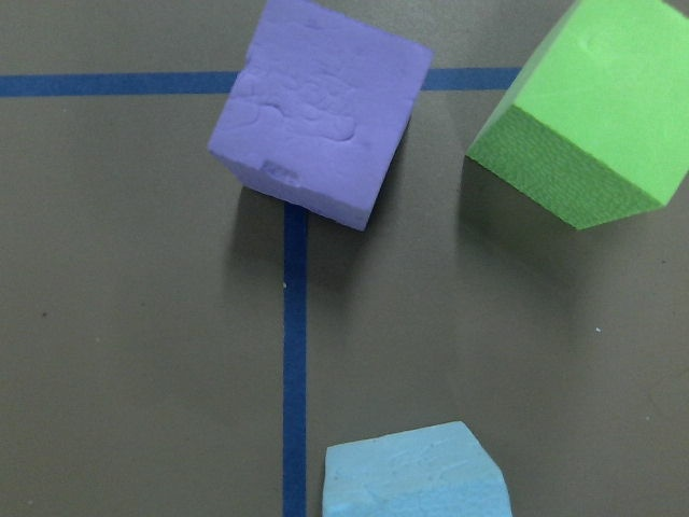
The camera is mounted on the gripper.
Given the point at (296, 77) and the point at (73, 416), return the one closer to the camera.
The point at (296, 77) is the nearer one.

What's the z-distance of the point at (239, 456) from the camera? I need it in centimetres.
That's 21.4 cm.

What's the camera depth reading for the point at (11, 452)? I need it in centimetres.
Approximately 21.4 cm.

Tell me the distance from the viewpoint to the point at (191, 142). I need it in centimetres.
I'd estimate 22.4 cm.

